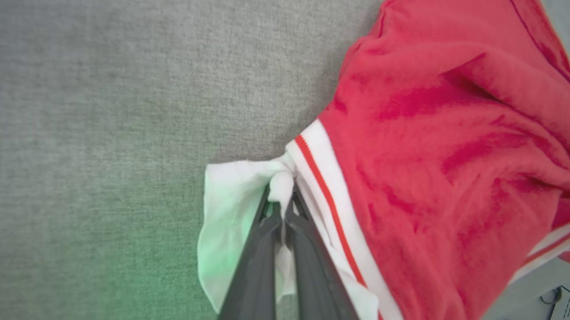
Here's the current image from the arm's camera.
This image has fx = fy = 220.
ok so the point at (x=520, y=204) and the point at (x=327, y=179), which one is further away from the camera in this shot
The point at (x=520, y=204).
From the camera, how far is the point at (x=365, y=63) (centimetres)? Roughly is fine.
10 cm.
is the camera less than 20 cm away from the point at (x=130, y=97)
Yep.
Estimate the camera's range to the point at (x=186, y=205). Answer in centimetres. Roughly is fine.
9 cm.
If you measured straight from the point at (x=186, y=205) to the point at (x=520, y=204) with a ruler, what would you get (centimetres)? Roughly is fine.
20 cm.
